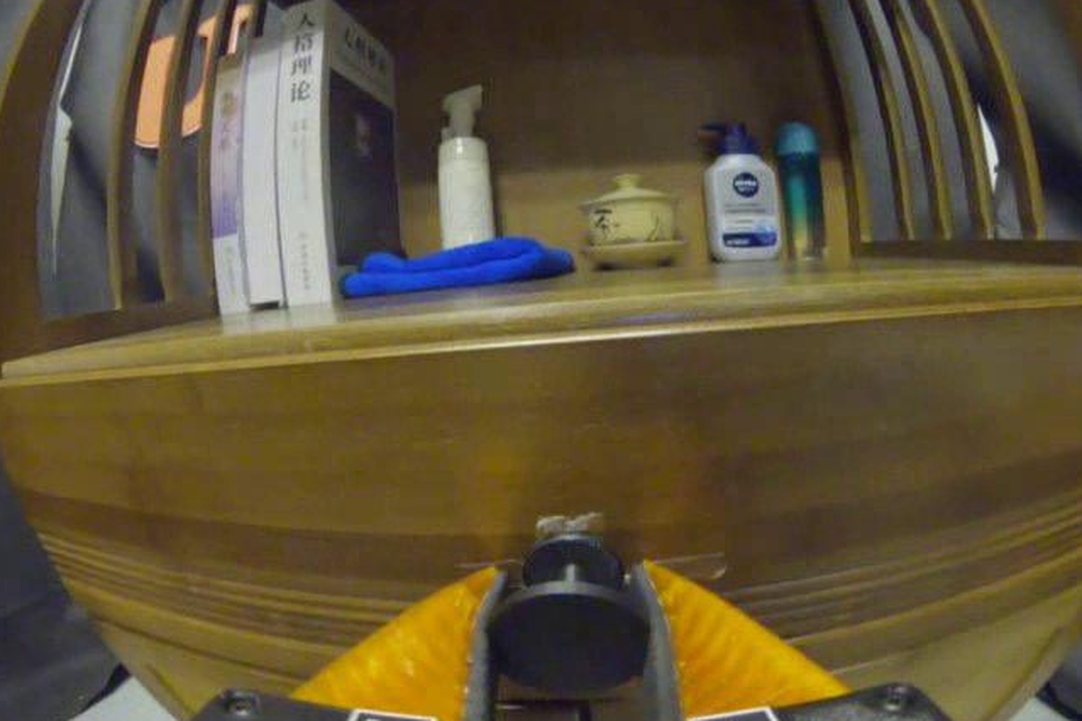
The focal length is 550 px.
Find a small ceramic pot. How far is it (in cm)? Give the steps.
Position in the image: (625, 215)
Edge pixels: (581, 209), (676, 209)
Size in pixels = 676 - 581 = 95 px
Real size ≈ 7.2 cm
Distance = focal length · real size / size in pixels = 550 · 7.2 / 95 = 41.7 cm
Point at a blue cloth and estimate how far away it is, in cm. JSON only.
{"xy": [490, 261], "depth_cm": 34.2}
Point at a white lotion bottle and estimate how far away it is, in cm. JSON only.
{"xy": [461, 168], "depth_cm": 41.2}
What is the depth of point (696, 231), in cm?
46.3
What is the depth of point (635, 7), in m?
0.42
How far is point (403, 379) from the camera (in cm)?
12.9
